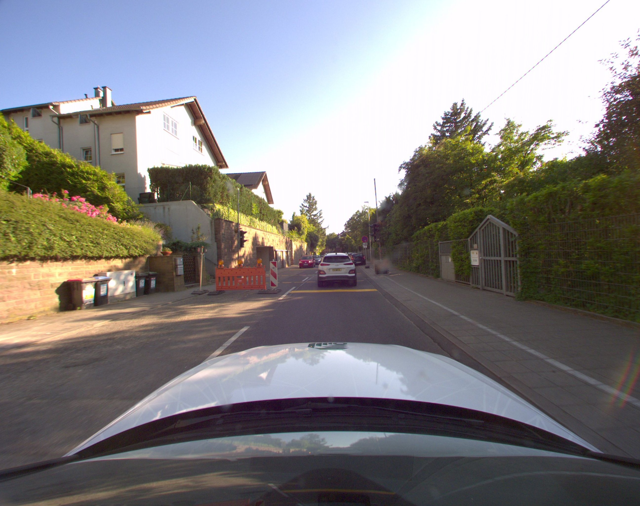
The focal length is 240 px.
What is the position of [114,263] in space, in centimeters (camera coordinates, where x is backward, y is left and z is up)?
(-896, 785, -44)

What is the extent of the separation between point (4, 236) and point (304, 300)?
7608 millimetres

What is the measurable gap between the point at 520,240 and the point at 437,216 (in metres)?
8.91

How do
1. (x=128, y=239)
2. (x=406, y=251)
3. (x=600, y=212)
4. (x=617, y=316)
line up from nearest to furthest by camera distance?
(x=617, y=316), (x=600, y=212), (x=128, y=239), (x=406, y=251)

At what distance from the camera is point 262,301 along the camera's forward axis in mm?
7886

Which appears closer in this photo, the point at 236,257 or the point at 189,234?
the point at 189,234

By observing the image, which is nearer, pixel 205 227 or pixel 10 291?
pixel 10 291

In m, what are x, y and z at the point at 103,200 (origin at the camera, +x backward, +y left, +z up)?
(-12.51, 11.55, 2.60)

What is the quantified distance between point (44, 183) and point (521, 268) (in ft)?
72.3

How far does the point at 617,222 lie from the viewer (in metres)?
4.25

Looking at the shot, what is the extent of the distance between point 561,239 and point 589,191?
110cm

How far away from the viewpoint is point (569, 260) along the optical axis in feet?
18.2

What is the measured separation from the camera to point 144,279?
31.9 ft

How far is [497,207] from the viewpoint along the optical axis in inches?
318

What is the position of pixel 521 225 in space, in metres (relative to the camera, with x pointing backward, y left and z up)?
(-6.42, -5.27, 0.68)

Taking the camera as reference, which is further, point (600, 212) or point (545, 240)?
point (545, 240)

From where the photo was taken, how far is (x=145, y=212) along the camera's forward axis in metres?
15.4

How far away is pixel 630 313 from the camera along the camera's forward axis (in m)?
4.09

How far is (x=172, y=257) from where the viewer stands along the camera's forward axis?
1068 cm

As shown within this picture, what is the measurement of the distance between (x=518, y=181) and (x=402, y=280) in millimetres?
6812

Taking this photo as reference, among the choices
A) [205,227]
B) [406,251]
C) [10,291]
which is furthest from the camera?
[406,251]

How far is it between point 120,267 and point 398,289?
10.7 metres

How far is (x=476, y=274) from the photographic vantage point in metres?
8.27
